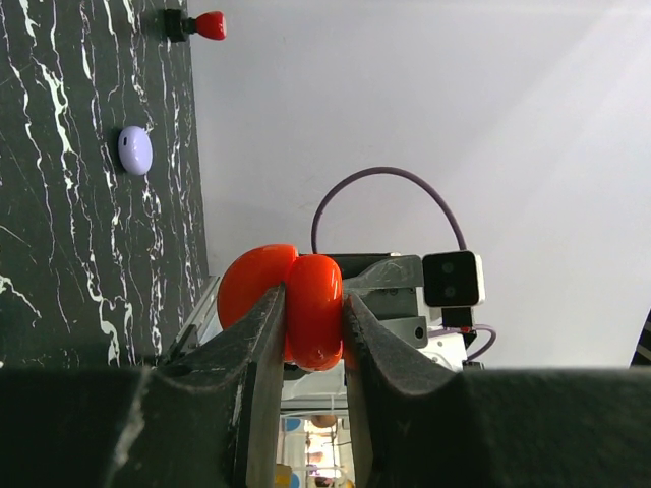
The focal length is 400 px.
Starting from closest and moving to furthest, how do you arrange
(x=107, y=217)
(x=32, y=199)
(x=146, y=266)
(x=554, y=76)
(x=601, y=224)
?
(x=32, y=199) → (x=107, y=217) → (x=146, y=266) → (x=554, y=76) → (x=601, y=224)

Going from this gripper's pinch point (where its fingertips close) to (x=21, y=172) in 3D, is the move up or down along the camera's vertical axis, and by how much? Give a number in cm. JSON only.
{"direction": "up", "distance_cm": 6.8}

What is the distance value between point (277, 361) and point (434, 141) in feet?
2.286

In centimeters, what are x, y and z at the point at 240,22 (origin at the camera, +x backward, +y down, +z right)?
(-67.8, -38.4, -13.3)

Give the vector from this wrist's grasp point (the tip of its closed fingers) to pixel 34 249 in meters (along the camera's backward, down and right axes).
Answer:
(-0.123, -0.017, -0.194)

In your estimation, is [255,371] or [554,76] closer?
[255,371]

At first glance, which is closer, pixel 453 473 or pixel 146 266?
pixel 453 473

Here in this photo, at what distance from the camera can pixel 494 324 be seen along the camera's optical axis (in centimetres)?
85.3

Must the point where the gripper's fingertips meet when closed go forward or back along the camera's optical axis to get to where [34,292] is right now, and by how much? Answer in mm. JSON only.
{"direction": "forward", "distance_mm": 123}

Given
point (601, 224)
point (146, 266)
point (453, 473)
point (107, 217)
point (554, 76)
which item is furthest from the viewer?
point (601, 224)

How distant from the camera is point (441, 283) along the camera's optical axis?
304mm

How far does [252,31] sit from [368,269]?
60.3cm

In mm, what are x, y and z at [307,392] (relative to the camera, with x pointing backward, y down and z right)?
(-512, 188, -14)

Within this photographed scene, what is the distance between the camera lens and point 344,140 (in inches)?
28.95

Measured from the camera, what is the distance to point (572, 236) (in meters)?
0.784

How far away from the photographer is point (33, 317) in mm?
270

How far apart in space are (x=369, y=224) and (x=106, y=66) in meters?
0.522

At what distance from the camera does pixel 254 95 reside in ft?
2.328

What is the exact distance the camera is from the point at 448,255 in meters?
0.304

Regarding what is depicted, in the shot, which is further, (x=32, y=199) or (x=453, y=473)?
(x=32, y=199)

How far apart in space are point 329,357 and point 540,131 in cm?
75.9

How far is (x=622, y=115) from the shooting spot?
0.720 m

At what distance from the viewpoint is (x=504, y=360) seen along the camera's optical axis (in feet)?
2.895

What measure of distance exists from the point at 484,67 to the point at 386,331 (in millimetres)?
745

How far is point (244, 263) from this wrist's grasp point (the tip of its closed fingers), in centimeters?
2.9

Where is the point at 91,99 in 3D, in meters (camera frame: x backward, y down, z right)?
(-0.347, -0.130, -0.200)

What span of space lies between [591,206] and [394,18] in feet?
1.692
